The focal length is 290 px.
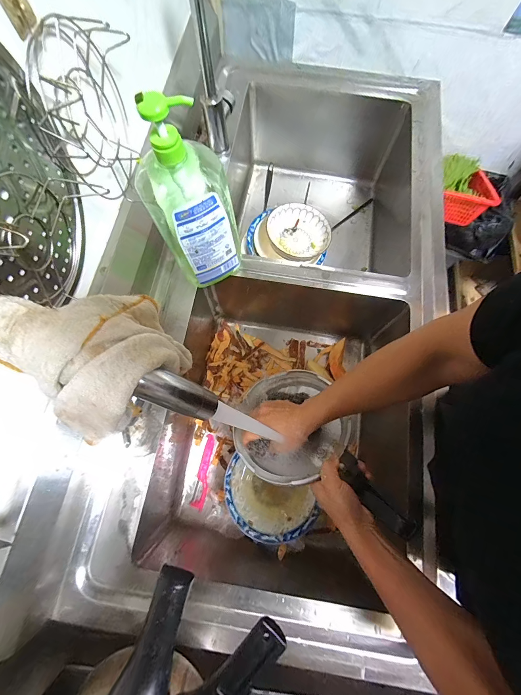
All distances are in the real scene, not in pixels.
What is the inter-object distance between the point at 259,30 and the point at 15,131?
983mm

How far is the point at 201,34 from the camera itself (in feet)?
1.573

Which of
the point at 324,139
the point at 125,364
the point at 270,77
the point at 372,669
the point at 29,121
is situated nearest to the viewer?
the point at 125,364

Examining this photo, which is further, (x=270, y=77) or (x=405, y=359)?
(x=270, y=77)

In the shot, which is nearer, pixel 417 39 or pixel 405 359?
pixel 405 359

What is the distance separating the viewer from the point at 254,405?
54.4 cm

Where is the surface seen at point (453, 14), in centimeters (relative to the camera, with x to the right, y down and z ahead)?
(48.8, -84.2, 73.3)

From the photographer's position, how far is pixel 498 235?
3.329 ft

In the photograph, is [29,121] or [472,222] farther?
[472,222]

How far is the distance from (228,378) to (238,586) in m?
0.431

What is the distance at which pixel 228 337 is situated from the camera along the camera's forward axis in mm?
795

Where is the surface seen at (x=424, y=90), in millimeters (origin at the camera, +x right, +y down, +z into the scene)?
(403, -634, 714)

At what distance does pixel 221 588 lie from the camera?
1.394ft

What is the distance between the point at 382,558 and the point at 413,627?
0.062 meters

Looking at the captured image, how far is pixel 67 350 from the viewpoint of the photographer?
0.473 feet

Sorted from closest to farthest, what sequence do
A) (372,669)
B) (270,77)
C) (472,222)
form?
(372,669)
(270,77)
(472,222)

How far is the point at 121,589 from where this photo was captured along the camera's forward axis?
42.1 centimetres

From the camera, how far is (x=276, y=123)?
84.2 centimetres

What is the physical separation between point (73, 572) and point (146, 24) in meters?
0.850

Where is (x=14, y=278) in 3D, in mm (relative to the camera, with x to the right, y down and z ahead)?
(-258, -73, 304)

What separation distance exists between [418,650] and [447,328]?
33.7cm

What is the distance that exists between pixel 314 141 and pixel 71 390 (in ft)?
3.372

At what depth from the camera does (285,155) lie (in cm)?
94.1
